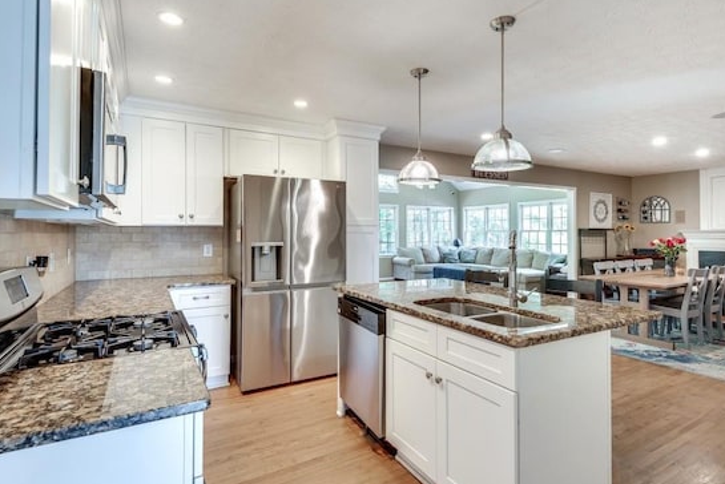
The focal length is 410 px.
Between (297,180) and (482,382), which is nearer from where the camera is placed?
(482,382)

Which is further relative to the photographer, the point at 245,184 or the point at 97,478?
the point at 245,184

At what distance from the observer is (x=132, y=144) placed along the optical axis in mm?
3380

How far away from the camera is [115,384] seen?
1.16 meters

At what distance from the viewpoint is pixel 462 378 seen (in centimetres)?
183

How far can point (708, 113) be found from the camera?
3534mm

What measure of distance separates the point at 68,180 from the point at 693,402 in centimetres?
408

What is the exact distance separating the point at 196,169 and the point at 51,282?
1.43 m

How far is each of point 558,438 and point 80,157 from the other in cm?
196

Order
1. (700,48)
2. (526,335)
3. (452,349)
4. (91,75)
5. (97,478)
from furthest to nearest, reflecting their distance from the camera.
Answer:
(700,48)
(452,349)
(526,335)
(91,75)
(97,478)

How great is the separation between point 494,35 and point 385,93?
1.10 m

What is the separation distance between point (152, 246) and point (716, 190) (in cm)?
813

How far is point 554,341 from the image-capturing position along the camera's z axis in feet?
5.34

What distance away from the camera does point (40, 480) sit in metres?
0.94

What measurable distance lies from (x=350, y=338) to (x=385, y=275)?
7447mm

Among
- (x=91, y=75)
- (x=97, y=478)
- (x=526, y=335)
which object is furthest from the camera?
(x=526, y=335)

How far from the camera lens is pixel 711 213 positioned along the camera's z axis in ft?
21.4

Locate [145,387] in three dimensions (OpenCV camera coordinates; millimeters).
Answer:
(-570, 383, 1130)

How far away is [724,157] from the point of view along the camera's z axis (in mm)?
5578

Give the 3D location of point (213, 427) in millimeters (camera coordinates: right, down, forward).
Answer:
(-988, 1233, 2846)

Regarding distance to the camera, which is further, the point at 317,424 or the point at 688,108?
the point at 688,108

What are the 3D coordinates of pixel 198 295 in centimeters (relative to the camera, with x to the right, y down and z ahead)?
(-133, 43, 344)

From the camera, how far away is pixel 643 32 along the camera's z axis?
6.90 ft
